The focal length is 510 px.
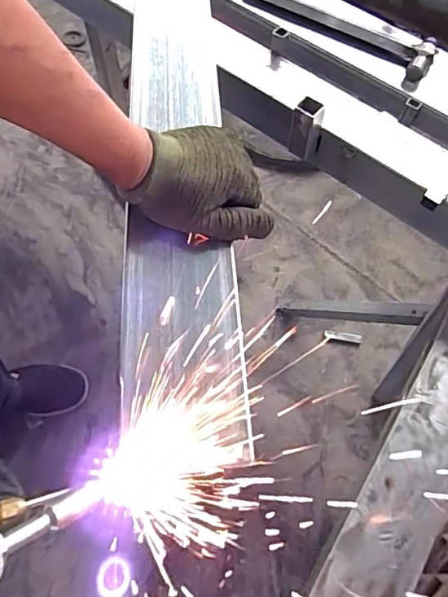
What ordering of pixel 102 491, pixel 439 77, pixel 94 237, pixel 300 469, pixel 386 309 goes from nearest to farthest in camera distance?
pixel 102 491
pixel 439 77
pixel 386 309
pixel 300 469
pixel 94 237

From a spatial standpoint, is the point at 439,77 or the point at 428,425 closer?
the point at 428,425

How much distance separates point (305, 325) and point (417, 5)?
2.519 ft

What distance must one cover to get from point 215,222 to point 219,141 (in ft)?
0.279

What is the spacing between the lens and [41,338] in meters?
1.288

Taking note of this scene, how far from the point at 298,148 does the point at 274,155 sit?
873mm

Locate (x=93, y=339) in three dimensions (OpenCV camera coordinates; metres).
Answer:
(-0.310, 0.079, 1.299)

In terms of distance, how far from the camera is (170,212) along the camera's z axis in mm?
459

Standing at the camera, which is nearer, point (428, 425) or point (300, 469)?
point (428, 425)

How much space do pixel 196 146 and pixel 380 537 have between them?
0.423 meters

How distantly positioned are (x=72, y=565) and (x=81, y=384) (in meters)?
0.335

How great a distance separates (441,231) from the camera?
626 mm

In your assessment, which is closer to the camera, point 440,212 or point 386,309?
point 440,212

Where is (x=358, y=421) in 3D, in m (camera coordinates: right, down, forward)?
(0.310, 0.261, 1.227)

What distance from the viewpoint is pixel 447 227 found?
61.4cm

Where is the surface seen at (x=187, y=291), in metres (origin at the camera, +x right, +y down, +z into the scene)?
(-0.031, -0.012, 0.462)

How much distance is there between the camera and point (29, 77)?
13.37 inches

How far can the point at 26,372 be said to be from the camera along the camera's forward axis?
1232mm

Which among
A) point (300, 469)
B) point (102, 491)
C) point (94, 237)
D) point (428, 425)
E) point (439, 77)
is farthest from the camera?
point (94, 237)

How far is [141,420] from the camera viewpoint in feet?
1.312

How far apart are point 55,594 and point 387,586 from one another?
792mm

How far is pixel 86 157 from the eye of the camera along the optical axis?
0.421 m

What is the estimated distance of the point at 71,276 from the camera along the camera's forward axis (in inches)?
53.63
